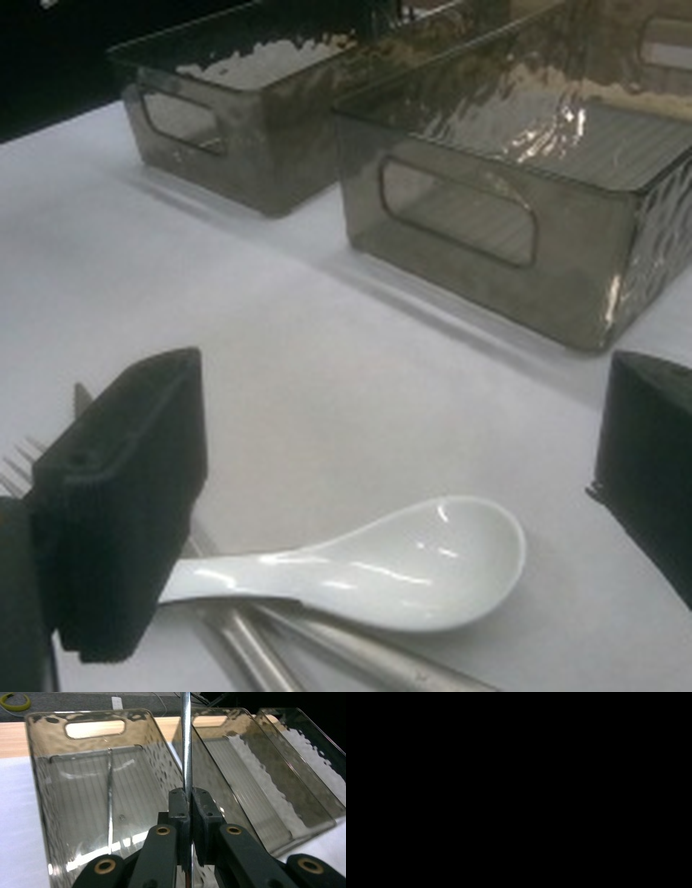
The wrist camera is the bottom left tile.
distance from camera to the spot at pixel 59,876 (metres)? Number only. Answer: 0.157
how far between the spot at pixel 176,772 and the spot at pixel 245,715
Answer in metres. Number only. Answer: 0.232
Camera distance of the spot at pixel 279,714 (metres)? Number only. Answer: 0.434
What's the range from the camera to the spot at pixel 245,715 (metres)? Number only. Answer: 0.363
